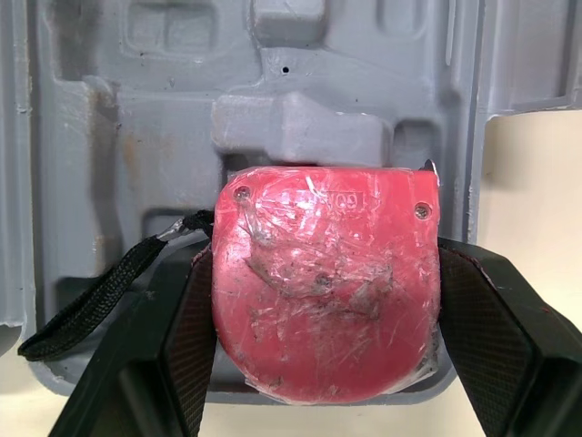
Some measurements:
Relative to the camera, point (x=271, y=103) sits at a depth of 9.9 cm.
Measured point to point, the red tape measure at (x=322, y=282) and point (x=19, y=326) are 8.7 cm apart.
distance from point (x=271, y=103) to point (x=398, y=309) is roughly 6.3 cm
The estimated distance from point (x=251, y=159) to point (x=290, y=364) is 5.5 cm.
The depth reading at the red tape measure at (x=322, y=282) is 8.0 cm.
